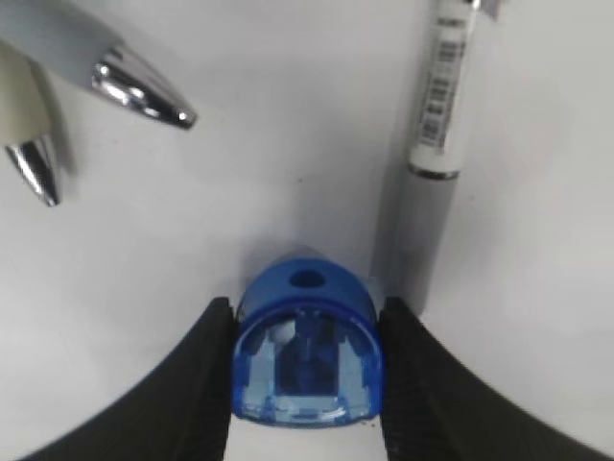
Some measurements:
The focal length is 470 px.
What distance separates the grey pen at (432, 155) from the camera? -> 10.2 cm
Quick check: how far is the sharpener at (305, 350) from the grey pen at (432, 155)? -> 5.0 cm
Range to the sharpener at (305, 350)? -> 10.2 cm
